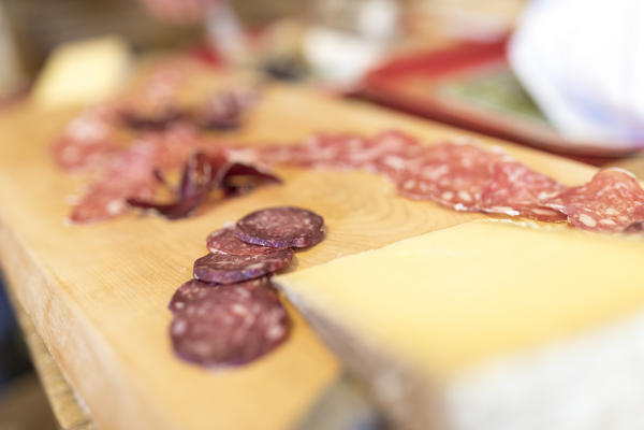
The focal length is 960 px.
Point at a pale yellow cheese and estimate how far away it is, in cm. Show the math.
Location: (83, 72)
Endpoints: (32, 97), (129, 51)
Apparent span = √((129 − 32)² + (97 − 51)²) = 107 px
Real span ≈ 9.1 cm
Depth = focal length × real span ÷ apparent span = 960 × 9.1 ÷ 107 = 81.6 cm
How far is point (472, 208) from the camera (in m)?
0.450
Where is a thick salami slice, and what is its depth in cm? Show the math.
Location: (230, 325)
Endpoints: (171, 339), (286, 311)
Apparent span = √((286 − 171)² + (339 − 311)²) = 118 px
Real span ≈ 4.6 cm
Depth = focal length × real span ÷ apparent span = 960 × 4.6 ÷ 118 = 37.4 cm
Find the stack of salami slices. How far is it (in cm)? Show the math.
Location: (240, 288)
Endpoints: (192, 361), (293, 208)
Apparent span = √((293 − 192)² + (361 − 208)²) = 183 px
Real span ≈ 7.5 cm
Depth = focal length × real span ÷ apparent span = 960 × 7.5 ÷ 183 = 39.3 cm
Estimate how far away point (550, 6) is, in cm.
57.5
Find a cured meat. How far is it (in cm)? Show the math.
Location: (204, 183)
Endpoints: (129, 204), (269, 172)
Apparent span = √((269 − 129)² + (204 − 172)²) = 144 px
Real span ≈ 7.5 cm
Depth = focal length × real span ÷ apparent span = 960 × 7.5 ÷ 144 = 50.0 cm
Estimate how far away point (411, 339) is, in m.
0.333
